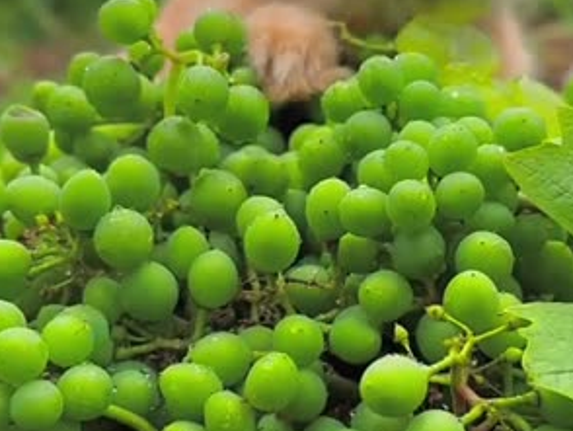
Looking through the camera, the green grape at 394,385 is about 16.4 in away.
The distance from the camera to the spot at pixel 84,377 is 16.7 in.
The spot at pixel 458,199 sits 17.6 in from the camera.
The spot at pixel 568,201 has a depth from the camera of 17.5 in.
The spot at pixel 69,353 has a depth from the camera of 16.8 in.
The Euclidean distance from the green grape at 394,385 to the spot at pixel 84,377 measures 2.3 in.
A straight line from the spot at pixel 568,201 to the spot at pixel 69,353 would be 3.9 in long.
